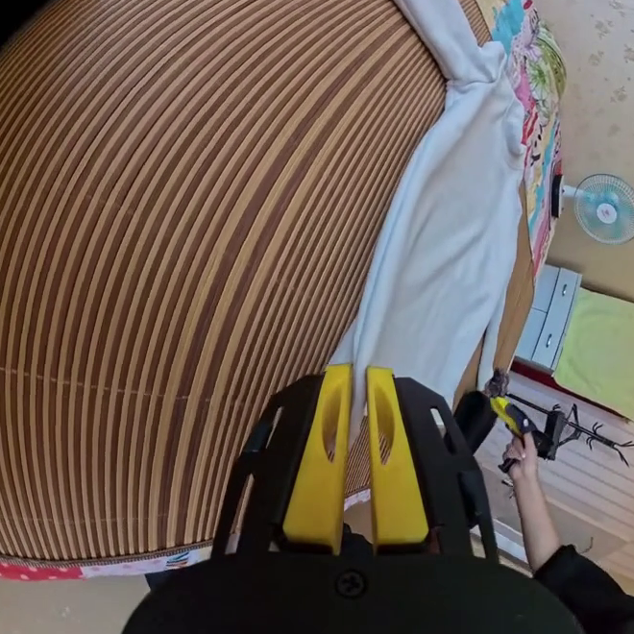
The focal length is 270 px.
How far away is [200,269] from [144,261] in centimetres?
3.8

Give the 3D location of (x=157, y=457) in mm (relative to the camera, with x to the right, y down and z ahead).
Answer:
(-131, 101, 175)

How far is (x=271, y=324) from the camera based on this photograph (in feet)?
0.742

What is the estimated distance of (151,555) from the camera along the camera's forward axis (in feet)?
0.558

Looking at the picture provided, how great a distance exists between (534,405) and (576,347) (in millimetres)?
677

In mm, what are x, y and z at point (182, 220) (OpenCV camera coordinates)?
(-86, -63, 160)

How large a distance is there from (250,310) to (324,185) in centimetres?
12.0

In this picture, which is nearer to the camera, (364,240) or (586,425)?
(364,240)

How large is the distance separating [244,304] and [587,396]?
2702mm

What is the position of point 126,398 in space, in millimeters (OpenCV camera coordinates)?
(-133, 47, 156)

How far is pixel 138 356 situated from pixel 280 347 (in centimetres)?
11.5

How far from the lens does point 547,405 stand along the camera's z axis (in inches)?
70.69

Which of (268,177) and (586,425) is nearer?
(268,177)

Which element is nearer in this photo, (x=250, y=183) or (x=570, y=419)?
(x=250, y=183)

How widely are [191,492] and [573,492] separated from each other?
3.050 meters

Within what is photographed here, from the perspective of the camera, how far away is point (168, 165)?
0.470 feet

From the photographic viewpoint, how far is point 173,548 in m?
0.187

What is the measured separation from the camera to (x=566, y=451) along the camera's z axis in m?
1.549

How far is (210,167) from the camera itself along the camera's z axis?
0.160 metres

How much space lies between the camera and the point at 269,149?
0.593 ft

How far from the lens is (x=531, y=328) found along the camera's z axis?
71.77 inches

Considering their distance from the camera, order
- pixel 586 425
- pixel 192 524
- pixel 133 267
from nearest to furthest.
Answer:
pixel 133 267
pixel 192 524
pixel 586 425

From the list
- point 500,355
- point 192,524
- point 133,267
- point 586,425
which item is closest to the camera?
point 133,267
